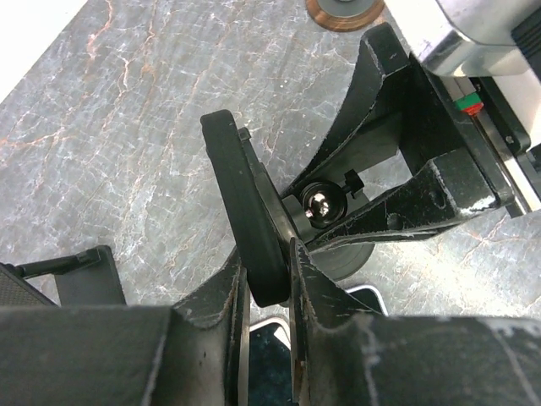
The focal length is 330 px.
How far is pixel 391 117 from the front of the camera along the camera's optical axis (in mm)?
151

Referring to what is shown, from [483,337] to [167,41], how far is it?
461 mm

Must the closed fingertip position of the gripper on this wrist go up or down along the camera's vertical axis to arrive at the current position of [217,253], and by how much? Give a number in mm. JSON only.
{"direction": "down", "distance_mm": 35}

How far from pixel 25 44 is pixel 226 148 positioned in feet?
1.595

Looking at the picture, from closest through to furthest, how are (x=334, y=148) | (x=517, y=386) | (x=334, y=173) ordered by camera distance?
(x=517, y=386)
(x=334, y=148)
(x=334, y=173)

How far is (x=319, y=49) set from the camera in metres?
0.382

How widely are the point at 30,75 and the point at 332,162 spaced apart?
45.6cm

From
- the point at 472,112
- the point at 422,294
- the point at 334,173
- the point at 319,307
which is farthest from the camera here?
the point at 422,294

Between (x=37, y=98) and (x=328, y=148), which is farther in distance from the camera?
(x=37, y=98)

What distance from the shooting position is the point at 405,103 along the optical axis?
0.143 m

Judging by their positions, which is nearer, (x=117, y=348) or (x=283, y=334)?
(x=117, y=348)

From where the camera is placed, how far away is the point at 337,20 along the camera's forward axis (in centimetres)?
37.6

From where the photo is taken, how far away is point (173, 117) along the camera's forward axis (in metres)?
0.393

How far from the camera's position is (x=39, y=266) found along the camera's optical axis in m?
0.303

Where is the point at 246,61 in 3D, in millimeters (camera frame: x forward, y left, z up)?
(392, 34, 170)

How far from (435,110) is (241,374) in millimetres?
105

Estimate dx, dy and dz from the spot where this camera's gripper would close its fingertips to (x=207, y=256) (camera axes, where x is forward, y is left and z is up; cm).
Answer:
(21.4, 7.3, -3.9)

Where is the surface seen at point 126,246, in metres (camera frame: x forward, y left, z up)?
(0.377, 0.170, -0.048)

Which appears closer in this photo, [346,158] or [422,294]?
[346,158]

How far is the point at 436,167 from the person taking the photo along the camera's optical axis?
0.344 feet

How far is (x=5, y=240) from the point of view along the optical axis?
39.8 centimetres

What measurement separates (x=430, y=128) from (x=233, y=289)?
9.8 centimetres

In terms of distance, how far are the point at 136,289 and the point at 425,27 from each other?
37.7cm

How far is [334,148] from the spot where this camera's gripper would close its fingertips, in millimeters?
59

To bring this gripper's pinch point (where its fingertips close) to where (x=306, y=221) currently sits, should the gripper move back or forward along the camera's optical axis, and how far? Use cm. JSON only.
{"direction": "forward", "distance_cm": 2.2}

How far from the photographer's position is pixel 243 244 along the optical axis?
0.108 m

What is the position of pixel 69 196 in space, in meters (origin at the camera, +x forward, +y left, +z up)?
(0.396, 0.248, 0.009)
